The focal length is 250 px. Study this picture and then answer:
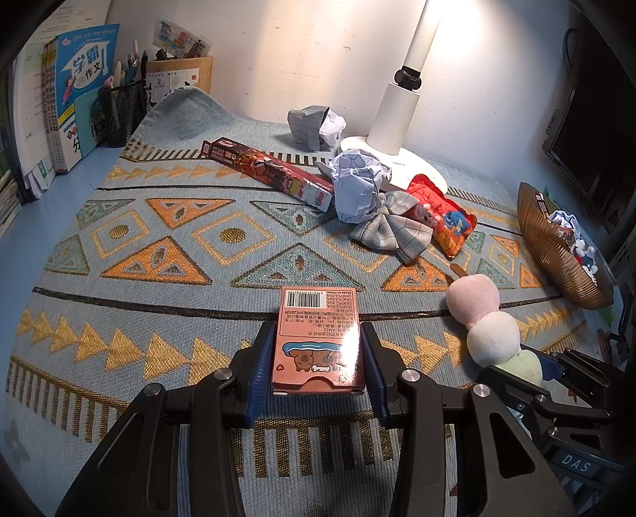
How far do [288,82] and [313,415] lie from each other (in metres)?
0.40

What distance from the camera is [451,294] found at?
0.16m

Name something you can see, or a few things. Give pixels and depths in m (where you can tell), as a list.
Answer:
- patterned mat (158, 254): 0.147 m
- long red box (270, 172): 0.217 m
- plaid bow (393, 230): 0.192 m
- red snack bag (441, 216): 0.211 m
- brown ribbed bowl (557, 254)
- pink card box (318, 338): 0.109 m

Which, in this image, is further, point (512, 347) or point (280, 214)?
point (280, 214)

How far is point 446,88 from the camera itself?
29.5 centimetres

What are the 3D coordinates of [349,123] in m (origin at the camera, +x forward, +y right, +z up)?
(0.353, 0.056, 0.234)

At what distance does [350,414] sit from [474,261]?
0.21 meters

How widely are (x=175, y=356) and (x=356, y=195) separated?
159mm

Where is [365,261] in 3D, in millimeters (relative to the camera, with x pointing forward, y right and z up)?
(184, 39, 4)

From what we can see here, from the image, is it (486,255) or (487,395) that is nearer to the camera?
(487,395)

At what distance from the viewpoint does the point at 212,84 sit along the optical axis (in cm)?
27.1

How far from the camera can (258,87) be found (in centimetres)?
29.2

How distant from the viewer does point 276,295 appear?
148 millimetres

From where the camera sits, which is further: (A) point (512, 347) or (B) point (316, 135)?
(B) point (316, 135)

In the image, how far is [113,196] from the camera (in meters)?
0.17

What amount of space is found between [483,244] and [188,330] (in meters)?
0.31

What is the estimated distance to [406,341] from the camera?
145mm

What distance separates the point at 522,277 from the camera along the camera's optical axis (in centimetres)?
22.9
